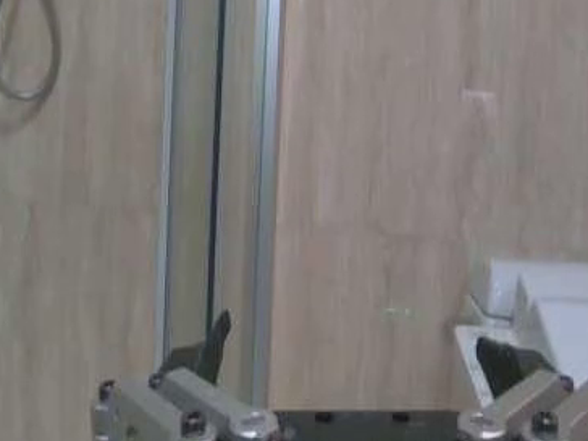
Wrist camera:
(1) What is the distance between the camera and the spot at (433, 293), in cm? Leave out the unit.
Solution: 102.4
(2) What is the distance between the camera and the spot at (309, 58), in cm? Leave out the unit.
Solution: 102.8
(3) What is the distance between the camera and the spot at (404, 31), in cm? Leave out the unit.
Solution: 100.7
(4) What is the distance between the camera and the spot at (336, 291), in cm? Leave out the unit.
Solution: 103.6
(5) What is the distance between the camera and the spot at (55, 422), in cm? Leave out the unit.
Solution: 109.8
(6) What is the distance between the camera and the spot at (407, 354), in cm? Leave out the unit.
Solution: 102.9
